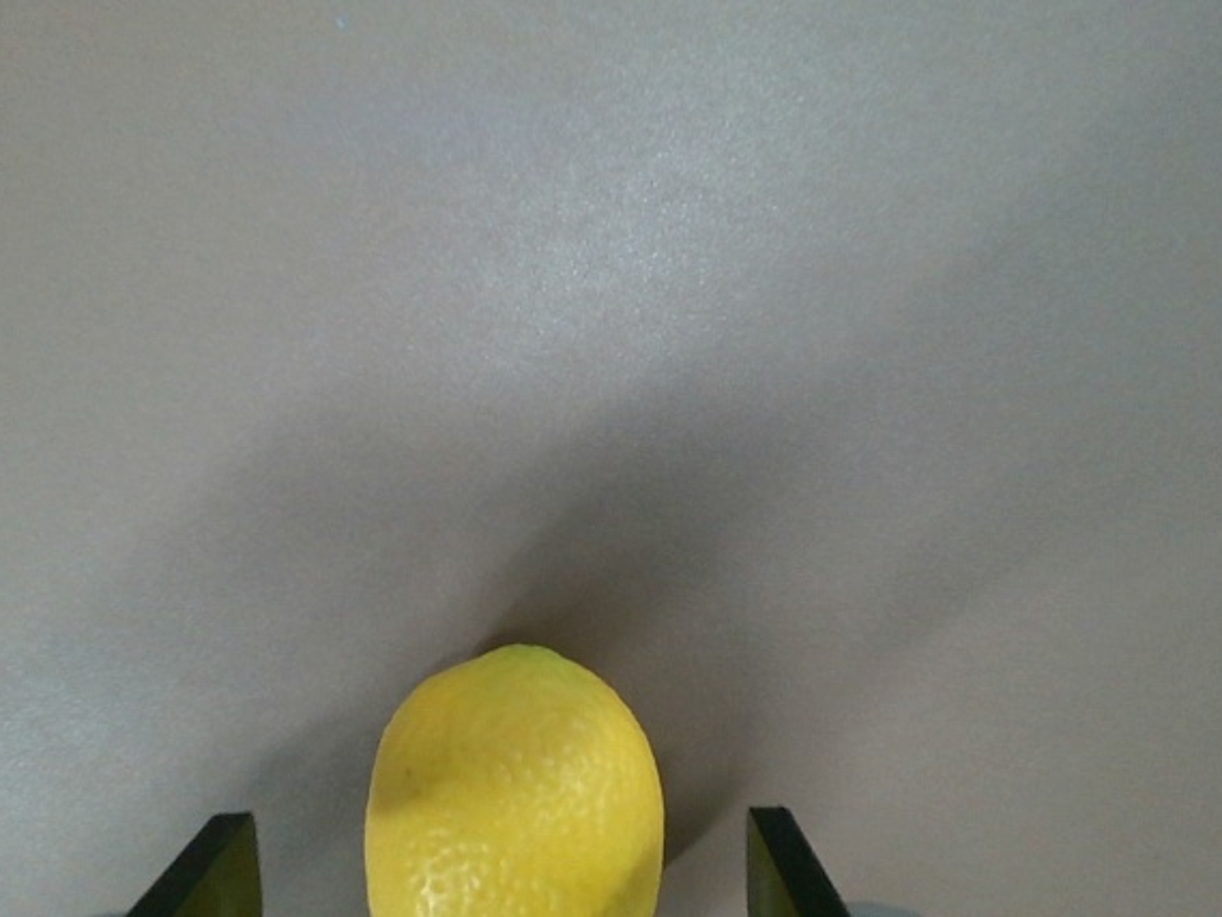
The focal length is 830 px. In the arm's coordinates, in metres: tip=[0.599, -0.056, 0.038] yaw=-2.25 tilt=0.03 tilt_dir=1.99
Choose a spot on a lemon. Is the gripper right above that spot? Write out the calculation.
Lemon: pixel (512, 838)
Going straight down, the gripper lands at: (504, 821)
Gap right in the picture ≈ 0.002 m
Gap up in the picture ≈ 0.003 m
Picture right, in the arm's axes = (cos(yaw), sin(yaw)) = (cos(-2.25), sin(-2.25)) = (-0.628, -0.778)
Picture up, in the arm's axes = (-sin(yaw), cos(yaw)) = (0.778, -0.628)
Move = gap right × picture right + gap up × picture up = 0.002 × (-0.628, -0.778) + 0.003 × (0.778, -0.628) = (0.001, -0.003) m
Goal = tip + move = (0.599, -0.056) + (0.001, -0.003) = (0.600, -0.059) m
Length of the move = √(0.001² + (-0.003)²) = 0.003 m
Lined up (within 0.02 m)? 0.003 < 0.02, so yes
